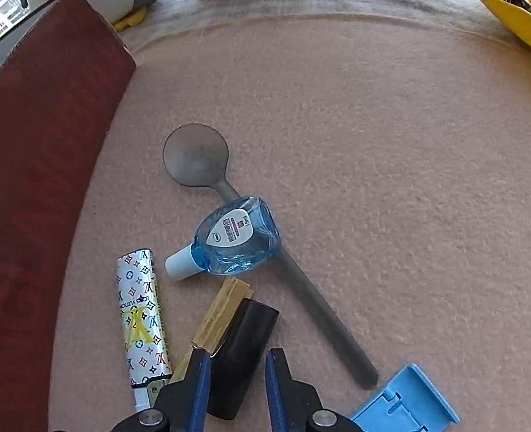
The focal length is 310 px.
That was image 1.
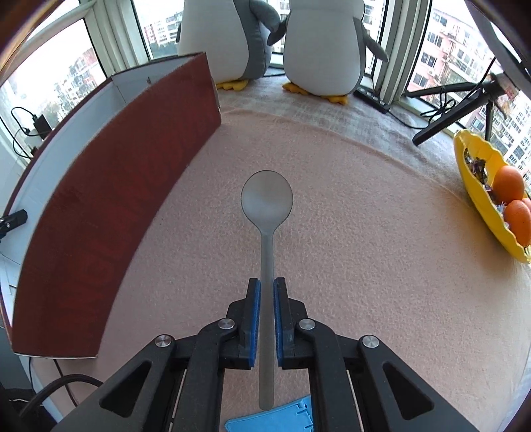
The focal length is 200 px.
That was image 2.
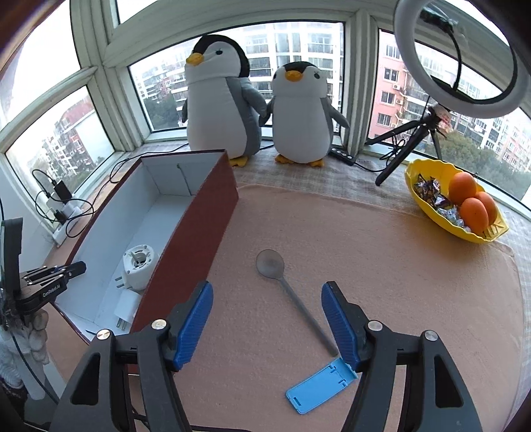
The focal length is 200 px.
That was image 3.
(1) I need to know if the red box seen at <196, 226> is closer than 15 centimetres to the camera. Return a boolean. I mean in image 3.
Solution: False
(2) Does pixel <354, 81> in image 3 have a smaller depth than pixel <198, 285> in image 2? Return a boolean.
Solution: False
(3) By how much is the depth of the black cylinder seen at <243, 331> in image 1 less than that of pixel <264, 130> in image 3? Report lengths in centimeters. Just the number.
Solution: 36.9
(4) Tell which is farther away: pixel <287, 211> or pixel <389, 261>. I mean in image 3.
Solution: pixel <287, 211>
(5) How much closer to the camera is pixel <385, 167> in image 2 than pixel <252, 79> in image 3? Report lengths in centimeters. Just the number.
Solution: 18.7
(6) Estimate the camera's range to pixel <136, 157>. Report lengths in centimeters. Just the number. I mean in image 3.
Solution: 54.6
